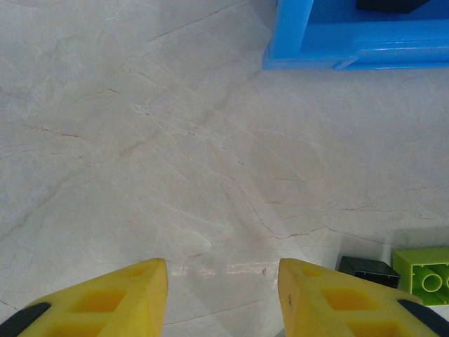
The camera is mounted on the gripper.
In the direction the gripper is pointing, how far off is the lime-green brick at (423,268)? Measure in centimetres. 6.7 cm
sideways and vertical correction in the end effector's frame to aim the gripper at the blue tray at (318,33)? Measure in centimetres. right by 4.5 cm; up by 7.3 cm
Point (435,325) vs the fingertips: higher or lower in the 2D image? lower
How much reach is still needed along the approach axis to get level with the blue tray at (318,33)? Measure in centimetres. 7.3 cm
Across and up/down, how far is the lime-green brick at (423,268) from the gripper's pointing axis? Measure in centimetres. right by 13.6 cm; down by 6.8 cm
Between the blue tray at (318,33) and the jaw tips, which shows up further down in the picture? the jaw tips
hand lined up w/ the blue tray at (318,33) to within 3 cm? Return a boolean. false
